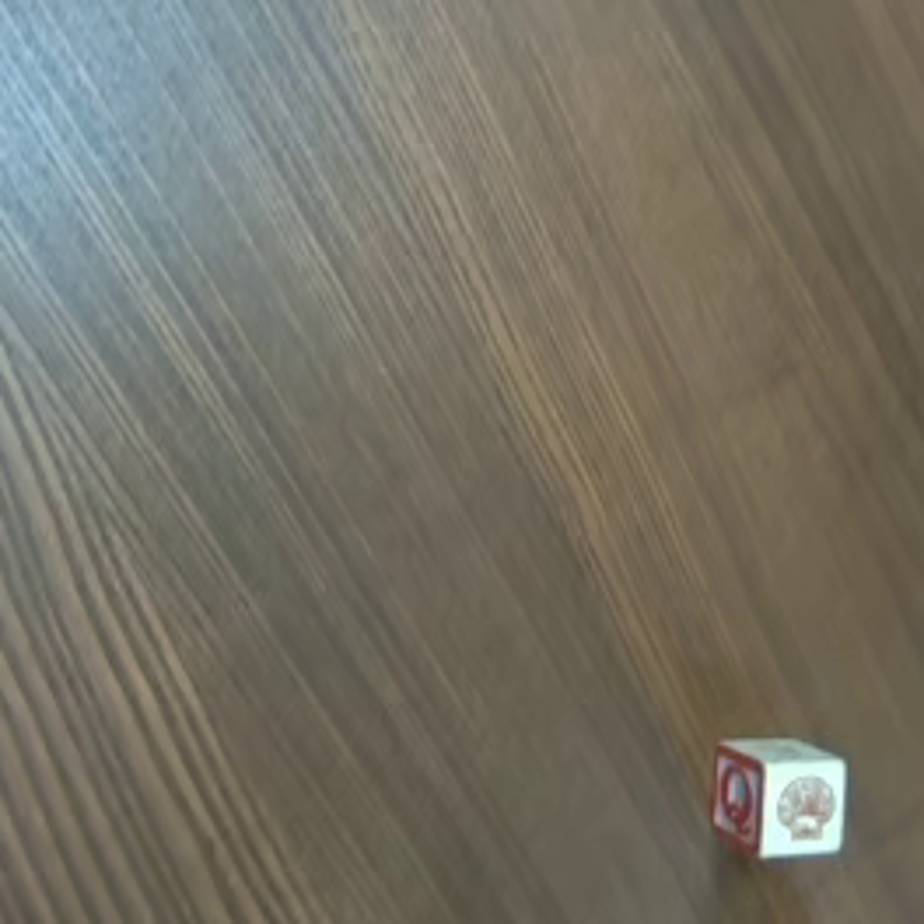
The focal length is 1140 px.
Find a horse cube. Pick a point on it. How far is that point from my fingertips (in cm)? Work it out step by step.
Where the fingertips would meet: at (483, 842), depth ≈ 9.5 cm
Horse cube: at (778, 775), depth ≈ 35.0 cm
Forward = object depth - fingertip depth = 35.0 - 9.5 = 25.5 cm
Right of the fingertips ≈ 8.9 cm
Down from the fingertips ≈ 7.0 cm
Straight-line distance = sqrt(forward^2 + right^2 + down^2) = sqrt(25.5^2 + 8.9^2 + 7.0^2) = 27.9 cm
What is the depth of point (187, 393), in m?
0.32
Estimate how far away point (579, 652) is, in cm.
36.0
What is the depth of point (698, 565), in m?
0.38
